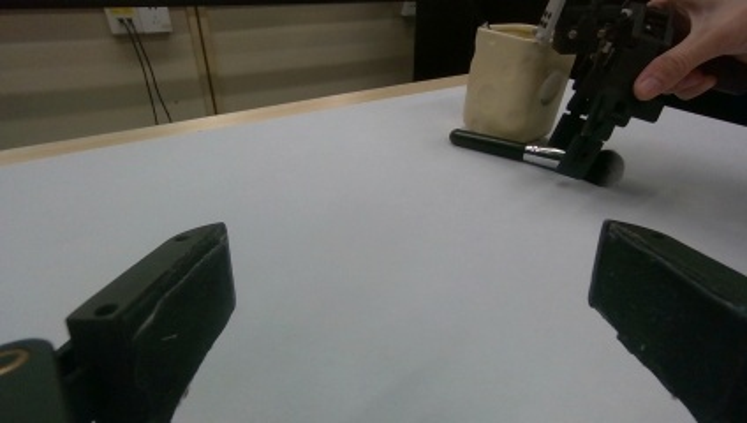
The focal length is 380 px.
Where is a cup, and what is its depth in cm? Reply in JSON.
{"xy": [515, 83], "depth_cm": 37.0}
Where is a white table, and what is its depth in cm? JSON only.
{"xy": [335, 230], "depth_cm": 27.8}
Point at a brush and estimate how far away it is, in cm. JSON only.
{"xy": [527, 154], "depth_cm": 37.5}
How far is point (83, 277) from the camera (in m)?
0.229
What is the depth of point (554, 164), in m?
0.367
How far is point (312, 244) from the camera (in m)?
0.265
